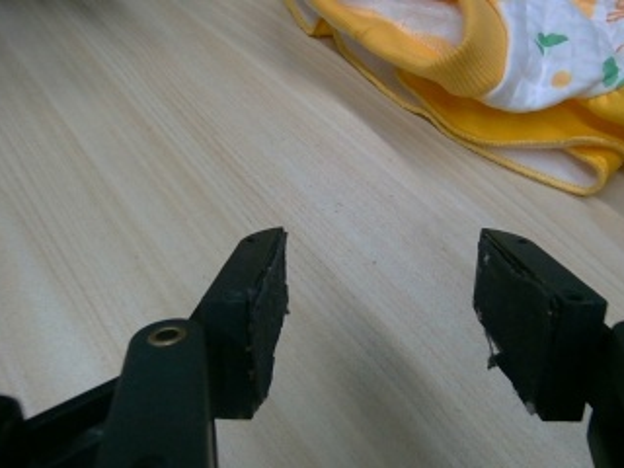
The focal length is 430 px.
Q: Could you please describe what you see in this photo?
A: A pair of black gripper jaws is held open over a pale, wood-grained surface, with nothing between them. At the top right lies part of a white fabric item with yellow-orange trim and a small colourful print that includes green leaf-like shapes.
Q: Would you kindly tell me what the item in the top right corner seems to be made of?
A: It seems to be made of soft fabric.
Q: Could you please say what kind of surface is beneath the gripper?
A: It is a light-coloured surface with a wood-grain pattern.
Q: Is point (535, 98) less than 20 cm out from the lens?
A: Yes
